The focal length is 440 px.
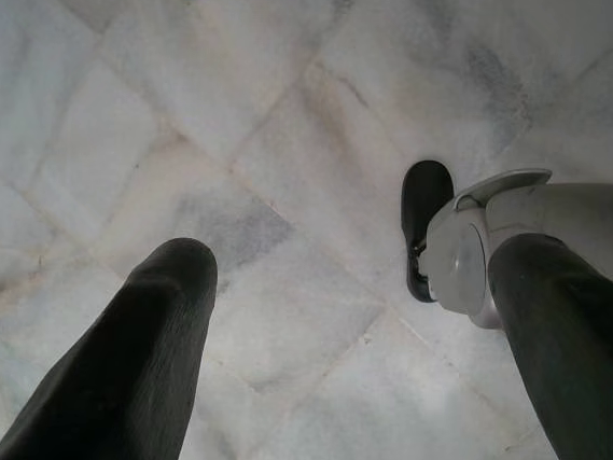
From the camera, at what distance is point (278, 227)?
630 millimetres

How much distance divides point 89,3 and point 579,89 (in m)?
0.68

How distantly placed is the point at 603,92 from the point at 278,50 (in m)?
0.42

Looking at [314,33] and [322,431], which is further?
[322,431]

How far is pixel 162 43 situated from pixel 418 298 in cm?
50.8

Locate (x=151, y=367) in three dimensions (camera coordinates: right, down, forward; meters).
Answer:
(-0.022, 0.020, 0.064)

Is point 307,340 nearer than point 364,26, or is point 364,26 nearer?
point 364,26

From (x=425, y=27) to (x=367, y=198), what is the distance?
23.4 centimetres

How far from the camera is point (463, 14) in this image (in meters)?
0.56

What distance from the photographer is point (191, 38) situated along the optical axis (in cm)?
62.2

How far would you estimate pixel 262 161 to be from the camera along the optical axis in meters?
0.62

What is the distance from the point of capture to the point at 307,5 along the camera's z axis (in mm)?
589

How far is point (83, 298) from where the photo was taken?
70.5 cm

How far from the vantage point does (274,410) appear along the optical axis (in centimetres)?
66.6

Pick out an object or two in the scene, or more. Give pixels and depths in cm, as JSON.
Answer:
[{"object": "pale floor tiles", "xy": [301, 121], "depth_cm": 60.8}]

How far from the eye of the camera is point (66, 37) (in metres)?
0.66

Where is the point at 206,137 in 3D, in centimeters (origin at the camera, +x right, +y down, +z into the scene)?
(-14.3, -13.3, 63.5)

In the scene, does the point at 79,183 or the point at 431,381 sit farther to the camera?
the point at 79,183
